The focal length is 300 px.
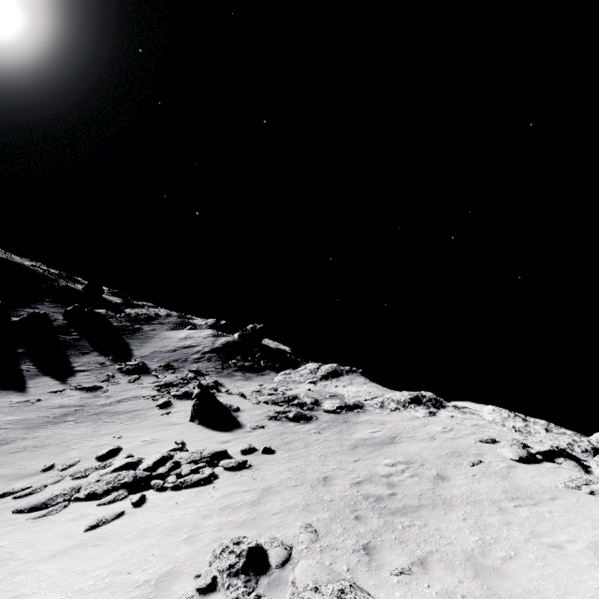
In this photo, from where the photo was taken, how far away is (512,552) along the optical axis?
6879 millimetres

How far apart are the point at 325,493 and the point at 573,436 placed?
15291 millimetres

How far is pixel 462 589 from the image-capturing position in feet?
18.9

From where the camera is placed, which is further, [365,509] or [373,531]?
[365,509]

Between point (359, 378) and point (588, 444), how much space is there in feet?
59.5

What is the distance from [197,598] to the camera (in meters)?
5.59

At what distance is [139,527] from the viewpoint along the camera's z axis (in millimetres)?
8258

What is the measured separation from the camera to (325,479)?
10.7 metres

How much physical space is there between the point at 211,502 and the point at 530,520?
9.11 m

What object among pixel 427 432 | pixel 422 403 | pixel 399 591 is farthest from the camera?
pixel 422 403

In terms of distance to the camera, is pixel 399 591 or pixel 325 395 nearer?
pixel 399 591

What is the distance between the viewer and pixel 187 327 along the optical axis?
46094 millimetres

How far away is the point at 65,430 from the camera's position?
58.4 ft

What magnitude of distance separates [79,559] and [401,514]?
8215mm

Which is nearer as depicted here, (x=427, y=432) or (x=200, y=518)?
(x=200, y=518)

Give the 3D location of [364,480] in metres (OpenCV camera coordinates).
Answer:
(2.33, 6.49, 10.73)

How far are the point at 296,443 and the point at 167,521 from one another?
24.8 feet

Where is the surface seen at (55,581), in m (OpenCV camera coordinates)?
(-5.16, 5.98, 6.34)

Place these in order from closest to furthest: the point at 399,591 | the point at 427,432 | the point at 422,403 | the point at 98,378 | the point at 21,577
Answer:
the point at 399,591, the point at 21,577, the point at 427,432, the point at 422,403, the point at 98,378

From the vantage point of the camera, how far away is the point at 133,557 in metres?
6.95

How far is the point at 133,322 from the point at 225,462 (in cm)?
3949

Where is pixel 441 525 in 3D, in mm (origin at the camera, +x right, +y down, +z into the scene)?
(3780, 6026, 7984)

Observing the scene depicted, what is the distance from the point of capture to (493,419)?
19219mm
